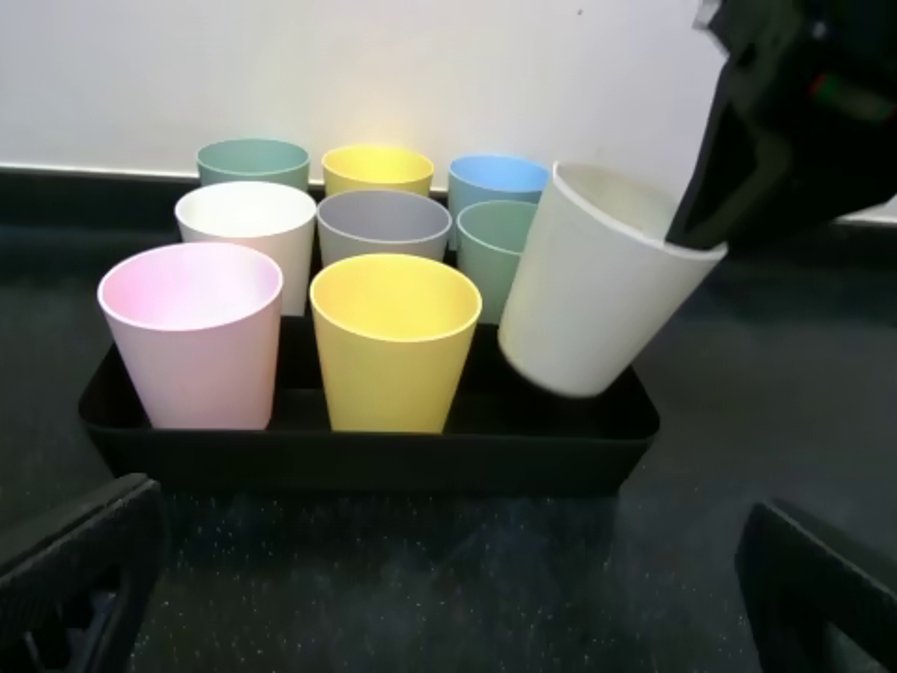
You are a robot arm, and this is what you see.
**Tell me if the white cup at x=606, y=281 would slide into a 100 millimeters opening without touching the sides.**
Yes.

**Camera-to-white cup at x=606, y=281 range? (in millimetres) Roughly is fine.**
224 millimeters.

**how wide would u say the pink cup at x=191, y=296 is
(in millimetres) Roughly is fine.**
65 millimeters.

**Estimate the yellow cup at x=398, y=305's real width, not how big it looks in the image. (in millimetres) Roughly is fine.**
64 millimeters.

